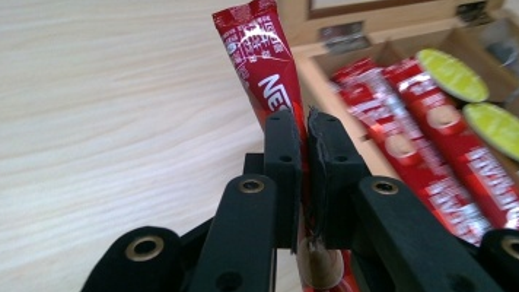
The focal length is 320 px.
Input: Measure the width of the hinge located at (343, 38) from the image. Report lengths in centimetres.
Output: 1.9 cm
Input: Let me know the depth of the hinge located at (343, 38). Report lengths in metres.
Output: 0.224 m
